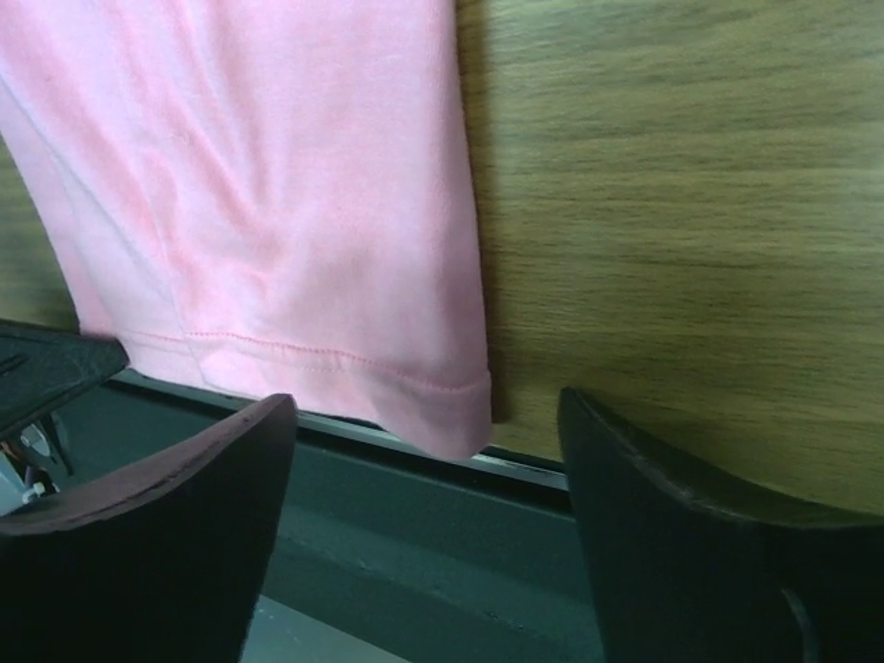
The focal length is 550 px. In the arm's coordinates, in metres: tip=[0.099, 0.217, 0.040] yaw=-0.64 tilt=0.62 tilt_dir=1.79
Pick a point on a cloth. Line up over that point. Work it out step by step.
Cloth: at (243, 169)
Spot straight below the gripper: (433, 397)
Error right in the picture ≈ -0.067 m
Error up in the picture ≈ 0.056 m
Picture right, in the arm's axes = (cos(yaw), sin(yaw)) = (cos(-0.64), sin(-0.64)) = (0.802, -0.597)
Picture up, in the arm's axes = (-sin(yaw), cos(yaw)) = (0.597, 0.802)
Move = error right × picture right + error up × picture up = -0.067 × (0.802, -0.597) + 0.056 × (0.597, 0.802) = (-0.020, 0.085) m
New position = tip + move = (0.099, 0.217) + (-0.020, 0.085) = (0.079, 0.302) m
Length of the move = √((-0.020)² + 0.085²) = 0.087 m
Lined up before the move (within 0.02 m)? 0.087 ≥ 0.02, so no
